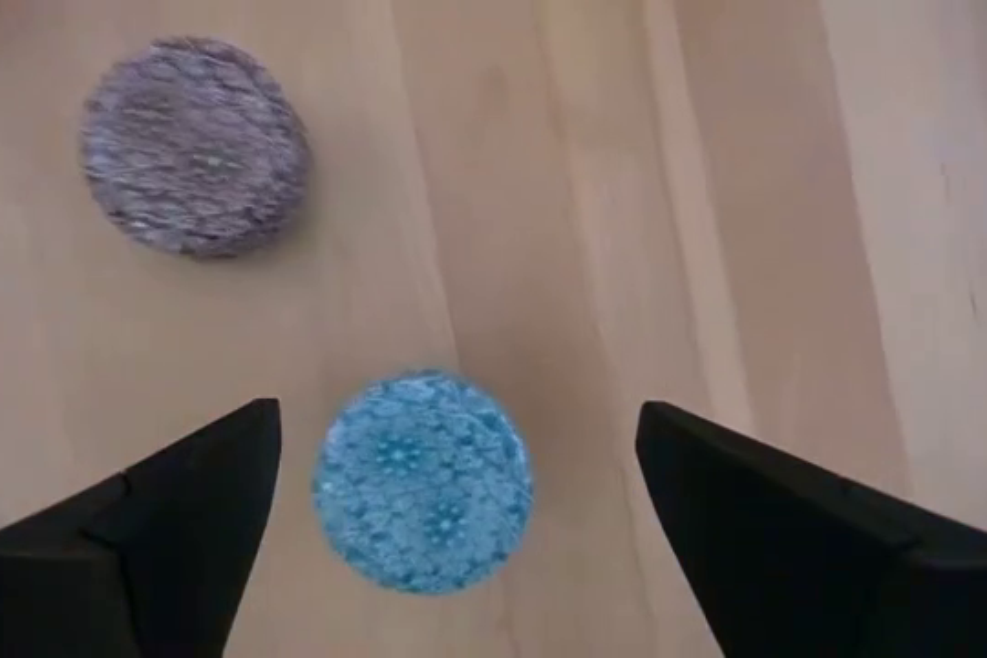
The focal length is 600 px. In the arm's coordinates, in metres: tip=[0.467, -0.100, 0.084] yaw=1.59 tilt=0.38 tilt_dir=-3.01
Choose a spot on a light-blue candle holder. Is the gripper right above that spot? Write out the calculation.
Light-blue candle holder: at (423, 479)
Where the gripper would land: (458, 397)
Error right in the picture ≈ -0.009 m
Error up in the picture ≈ -0.022 m
Picture right, in the arm's axes = (cos(yaw), sin(yaw)) = (cos(1.59), sin(1.59)) = (-0.019, 1.000)
Picture up, in the arm's axes = (-sin(yaw), cos(yaw)) = (-1.000, -0.019)
Move = error right * picture right + error up * picture up = -0.009 * (-0.019, 1.000) + (-0.022) * (-1.000, -0.019) = (0.022, -0.009) m
Goal = tip + move = (0.467, -0.100) + (0.022, -0.009) = (0.489, -0.109) m
Length of the move = sqrt(0.022^2 + (-0.009)^2) = 0.024 m
Lined up (within 0.02 m)? 0.024 >= 0.02, so no
